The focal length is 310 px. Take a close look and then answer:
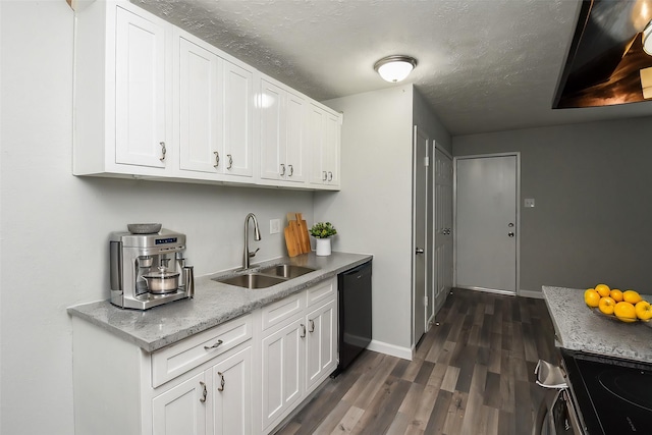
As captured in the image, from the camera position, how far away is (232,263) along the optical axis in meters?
2.29

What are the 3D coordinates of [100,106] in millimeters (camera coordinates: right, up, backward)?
(-959, 472, -1314)

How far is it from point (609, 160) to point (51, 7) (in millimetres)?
5518

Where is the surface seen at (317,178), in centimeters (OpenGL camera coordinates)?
(-7, 34, -268)

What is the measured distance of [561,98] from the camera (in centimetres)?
107

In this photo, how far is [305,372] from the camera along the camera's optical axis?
2.02 meters

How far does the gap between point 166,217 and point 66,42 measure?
0.95 meters

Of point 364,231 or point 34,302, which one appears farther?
point 364,231

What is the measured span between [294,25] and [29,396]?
225 cm

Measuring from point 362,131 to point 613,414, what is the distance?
101 inches

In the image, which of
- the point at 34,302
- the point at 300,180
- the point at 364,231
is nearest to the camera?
the point at 34,302

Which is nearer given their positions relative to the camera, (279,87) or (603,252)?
(279,87)

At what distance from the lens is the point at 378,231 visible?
9.41 feet

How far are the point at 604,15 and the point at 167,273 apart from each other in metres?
1.71

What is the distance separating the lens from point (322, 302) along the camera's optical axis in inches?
85.9

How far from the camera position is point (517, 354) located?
2.81m

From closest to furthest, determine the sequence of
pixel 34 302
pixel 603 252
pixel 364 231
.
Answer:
pixel 34 302 → pixel 364 231 → pixel 603 252

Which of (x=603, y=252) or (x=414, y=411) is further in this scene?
(x=603, y=252)

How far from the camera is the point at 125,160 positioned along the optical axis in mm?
1348

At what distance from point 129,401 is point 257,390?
63 cm

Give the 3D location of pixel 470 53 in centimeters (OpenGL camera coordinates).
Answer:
(101, 115, -217)

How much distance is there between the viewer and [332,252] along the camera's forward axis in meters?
3.07

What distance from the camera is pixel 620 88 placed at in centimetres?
103
